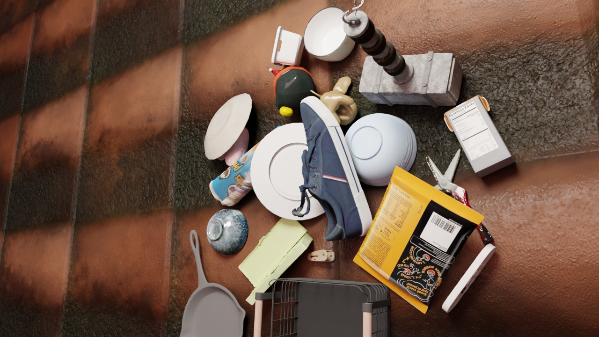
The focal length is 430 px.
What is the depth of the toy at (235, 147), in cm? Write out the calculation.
Opposite edges: (246, 128), (218, 160)
Actual size ≈ 10.6 cm
Size in the image = √((246 − 218)² + (160 − 128)²) = 43 px
Depth = focal length × actual size / size in the image = 430 × 10.6 / 43 = 106.0 cm
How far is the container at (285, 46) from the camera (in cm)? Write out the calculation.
Opposite edges: (282, 26), (274, 64)
Actual size ≈ 8.8 cm
Size in the image = √((282 − 274)² + (64 − 26)²) = 39 px
Depth = focal length × actual size / size in the image = 430 × 8.8 / 39 = 97.0 cm
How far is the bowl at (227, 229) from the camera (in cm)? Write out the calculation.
Opposite edges: (227, 208), (227, 255)
Actual size ≈ 11.1 cm
Size in the image = 255 − 208 = 47 px
Depth = focal length × actual size / size in the image = 430 × 11.1 / 47 = 101.6 cm
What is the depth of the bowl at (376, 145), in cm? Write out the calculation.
Opposite edges: (381, 113), (381, 186)
Actual size ≈ 14.4 cm
Size in the image = 186 − 113 = 73 px
Depth = focal length × actual size / size in the image = 430 × 14.4 / 73 = 84.8 cm
